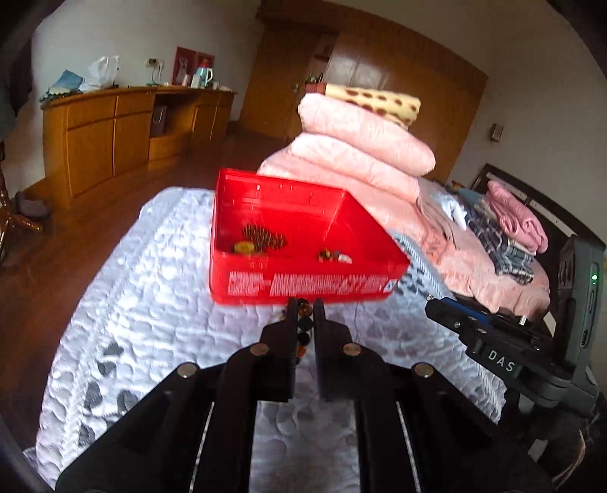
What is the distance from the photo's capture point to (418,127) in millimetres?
2838

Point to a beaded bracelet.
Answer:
[304,327]

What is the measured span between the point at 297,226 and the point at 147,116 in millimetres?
1653

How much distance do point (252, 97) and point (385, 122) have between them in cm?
349.7

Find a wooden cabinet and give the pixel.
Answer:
(114, 132)

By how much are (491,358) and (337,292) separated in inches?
7.69

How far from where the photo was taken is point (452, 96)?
7.962 feet

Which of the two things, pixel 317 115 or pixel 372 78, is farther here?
pixel 372 78

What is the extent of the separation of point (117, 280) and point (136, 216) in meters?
1.135

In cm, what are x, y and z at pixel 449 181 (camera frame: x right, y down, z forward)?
(226.8, -106.5, 305.2)

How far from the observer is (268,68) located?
3057mm

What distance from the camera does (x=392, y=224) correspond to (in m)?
0.841

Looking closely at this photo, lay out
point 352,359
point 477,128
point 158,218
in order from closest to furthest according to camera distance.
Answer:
point 352,359, point 158,218, point 477,128

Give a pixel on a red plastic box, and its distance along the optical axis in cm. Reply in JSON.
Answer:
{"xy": [304, 280], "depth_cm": 24.3}

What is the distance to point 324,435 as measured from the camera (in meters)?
0.152

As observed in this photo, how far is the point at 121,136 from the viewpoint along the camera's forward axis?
3.455ft

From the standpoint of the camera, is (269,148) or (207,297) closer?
(207,297)

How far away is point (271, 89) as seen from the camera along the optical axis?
10.683ft

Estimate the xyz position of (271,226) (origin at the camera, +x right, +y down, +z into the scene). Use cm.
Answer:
(-5.8, -3.8, 39.1)

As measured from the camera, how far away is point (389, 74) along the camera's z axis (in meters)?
2.492
